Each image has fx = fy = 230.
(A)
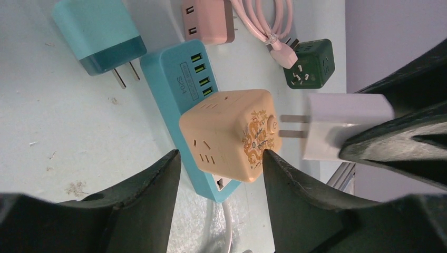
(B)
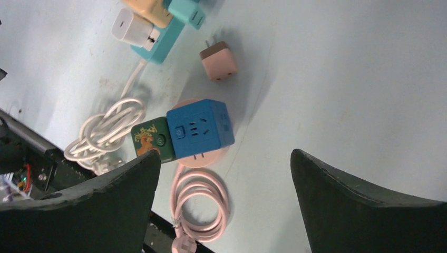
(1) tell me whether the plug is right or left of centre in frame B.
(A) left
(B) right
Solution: (A) left
